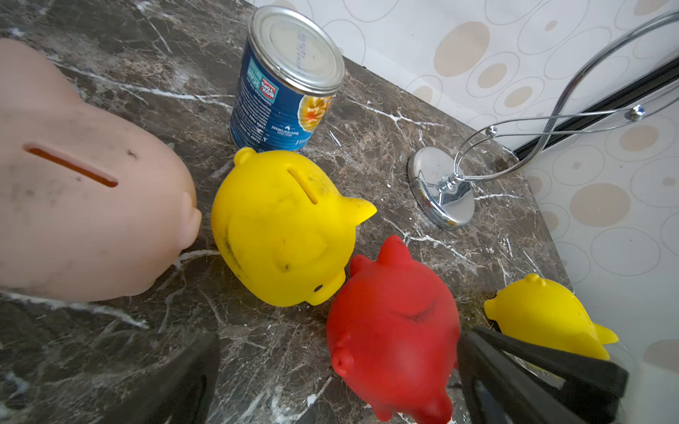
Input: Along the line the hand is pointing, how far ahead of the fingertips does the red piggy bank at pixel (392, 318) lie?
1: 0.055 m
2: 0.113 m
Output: 1
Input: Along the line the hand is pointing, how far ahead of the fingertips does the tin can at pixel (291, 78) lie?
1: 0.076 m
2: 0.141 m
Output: 2
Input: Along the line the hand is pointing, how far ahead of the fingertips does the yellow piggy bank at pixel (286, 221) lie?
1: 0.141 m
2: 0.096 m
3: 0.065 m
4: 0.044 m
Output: 3
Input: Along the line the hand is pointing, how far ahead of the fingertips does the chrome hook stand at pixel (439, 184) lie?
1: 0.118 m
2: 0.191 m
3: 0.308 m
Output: 3
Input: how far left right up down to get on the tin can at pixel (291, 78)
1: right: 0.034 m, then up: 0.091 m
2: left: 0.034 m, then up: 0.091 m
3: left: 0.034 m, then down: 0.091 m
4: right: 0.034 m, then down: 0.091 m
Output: 2
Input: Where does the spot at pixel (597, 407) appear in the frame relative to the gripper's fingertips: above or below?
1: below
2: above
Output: 1
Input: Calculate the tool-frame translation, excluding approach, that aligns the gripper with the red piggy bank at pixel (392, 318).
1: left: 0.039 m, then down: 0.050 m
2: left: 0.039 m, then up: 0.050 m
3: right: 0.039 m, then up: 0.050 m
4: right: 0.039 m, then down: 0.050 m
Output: 4
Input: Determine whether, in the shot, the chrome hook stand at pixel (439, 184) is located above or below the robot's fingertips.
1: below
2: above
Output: 2
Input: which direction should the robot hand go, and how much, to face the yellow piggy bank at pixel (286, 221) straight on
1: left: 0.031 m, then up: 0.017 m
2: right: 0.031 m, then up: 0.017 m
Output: 1
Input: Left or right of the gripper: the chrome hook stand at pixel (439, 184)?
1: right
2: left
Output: 1
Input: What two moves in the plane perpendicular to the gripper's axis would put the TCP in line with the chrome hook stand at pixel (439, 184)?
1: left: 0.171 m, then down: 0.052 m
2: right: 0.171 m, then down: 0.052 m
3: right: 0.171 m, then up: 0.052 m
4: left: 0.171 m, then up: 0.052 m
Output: 2
